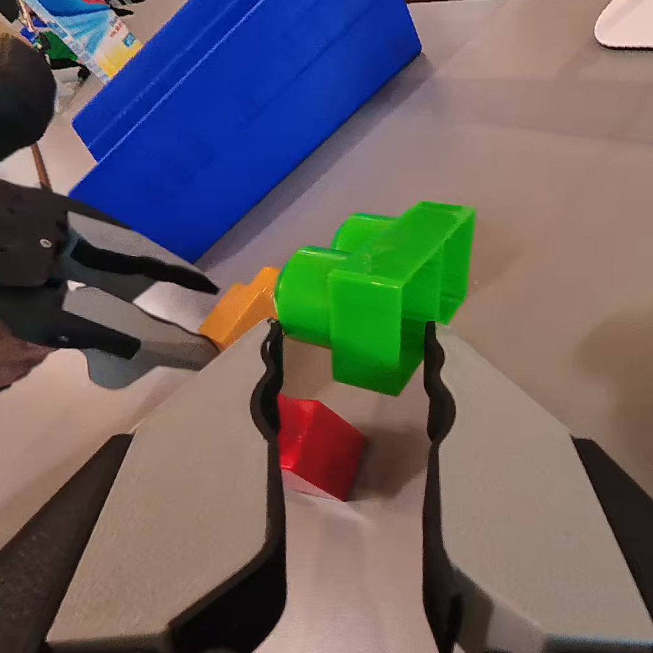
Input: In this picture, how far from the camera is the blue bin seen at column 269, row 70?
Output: 39 centimetres
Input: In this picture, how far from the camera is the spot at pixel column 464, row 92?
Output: 36 centimetres
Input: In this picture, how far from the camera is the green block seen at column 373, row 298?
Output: 12 centimetres
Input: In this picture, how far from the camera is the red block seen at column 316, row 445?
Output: 21 centimetres
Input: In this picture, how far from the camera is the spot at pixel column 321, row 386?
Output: 28 centimetres
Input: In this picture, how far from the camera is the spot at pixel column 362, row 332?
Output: 13 centimetres
